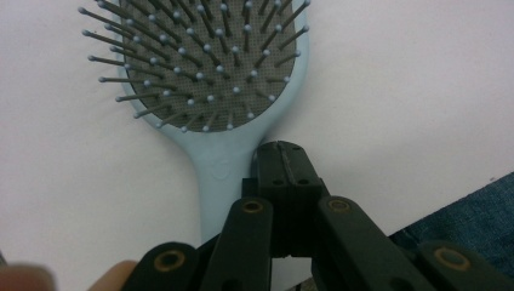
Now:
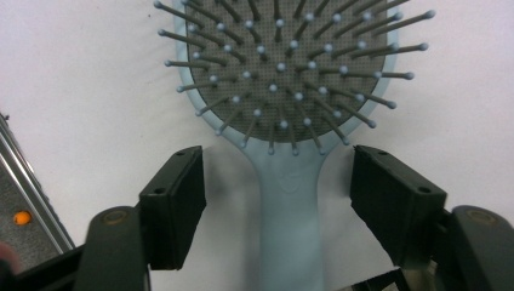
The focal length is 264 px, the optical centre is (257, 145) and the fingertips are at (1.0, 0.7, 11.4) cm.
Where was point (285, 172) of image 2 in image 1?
[216, 160]
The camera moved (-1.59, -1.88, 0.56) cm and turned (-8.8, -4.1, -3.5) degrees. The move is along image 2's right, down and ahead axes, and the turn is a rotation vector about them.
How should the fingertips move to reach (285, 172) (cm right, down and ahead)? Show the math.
Match in image 1: (216, 160)
Lens distortion: small
Without the rotation = (216, 160) rotated by (8.8, 4.1, 3.5) degrees = (235, 117)
Shift in y = 117 − 172 = -55 px
Pixels from centre = 117 − 145 = -28 px
Depth = (focal length × move down − pixels from centre × move ahead) / shift = (264 × (-1.88) − (-28) × 0.56) / (-55) = (-496.32 − (-15.68)) / (-55) = -480.64 / (-55) = 8.7 cm
Right of the camera = (x − centre x) × depth / focal length = (285 − 257) × 8.7 / 264 = 0.9 cm
Down from the camera = (y − centre y) × depth / focal length = (172 − 145) × 8.7 / 264 = 0.9 cm
Offset = (right, down, depth) − fingertips = (0.9, 0.9, 8.7) − (1.0, 0.7, 11.4) = (-0.1, 0.2, -2.7) cm
If I closed now, would that point be between the fingertips? maybe
